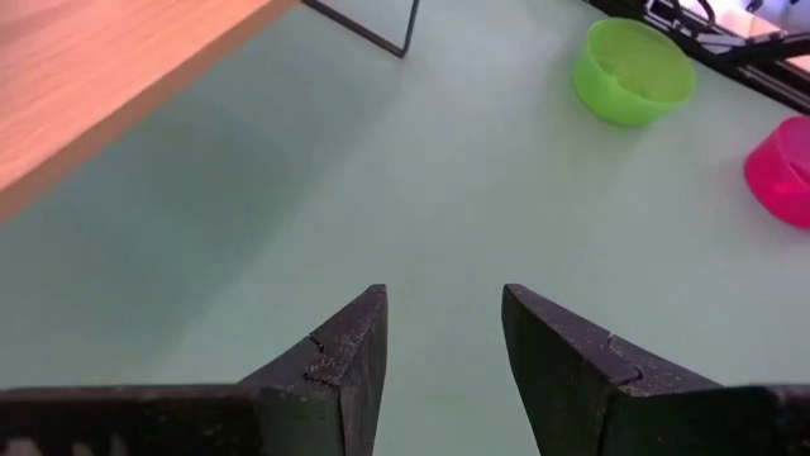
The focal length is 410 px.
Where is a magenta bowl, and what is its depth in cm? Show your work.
Position in the image: (784, 171)
Edge pixels: (777, 127), (777, 217)
Apparent size = 217 - 127 = 90 px
Real size: about 9.0 cm
Distance = focal length * real size / apparent size = 410 * 9.0 / 90 = 41.0 cm
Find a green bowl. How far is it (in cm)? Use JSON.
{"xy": [633, 70], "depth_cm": 45.7}
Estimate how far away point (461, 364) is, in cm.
28.3
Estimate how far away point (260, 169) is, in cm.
32.3
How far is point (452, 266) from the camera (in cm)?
31.5
